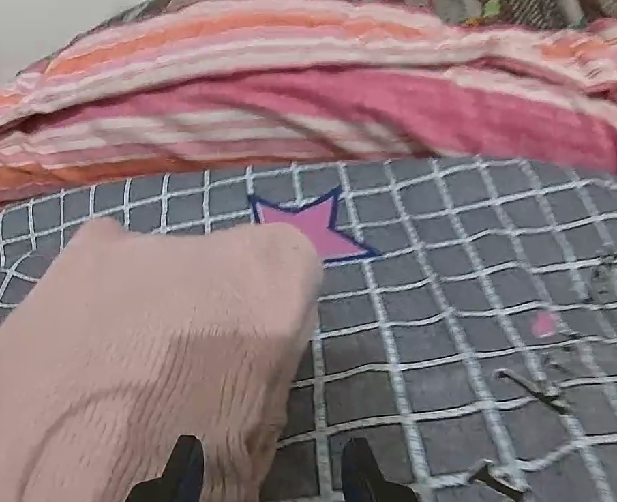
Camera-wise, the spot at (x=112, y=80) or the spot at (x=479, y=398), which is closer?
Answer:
the spot at (x=479, y=398)
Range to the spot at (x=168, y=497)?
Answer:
7.5 cm
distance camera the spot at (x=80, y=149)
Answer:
43.0 cm
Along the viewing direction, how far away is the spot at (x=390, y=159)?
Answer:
40.0 cm
